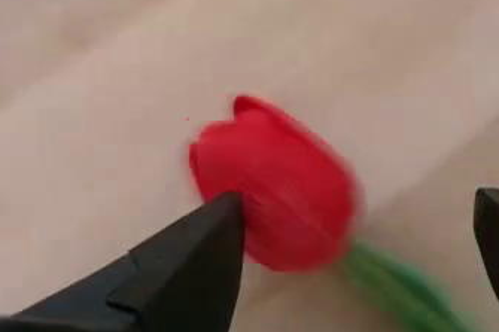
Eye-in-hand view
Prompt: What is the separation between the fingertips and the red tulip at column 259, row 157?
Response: Around 2.7 cm, I'd say.

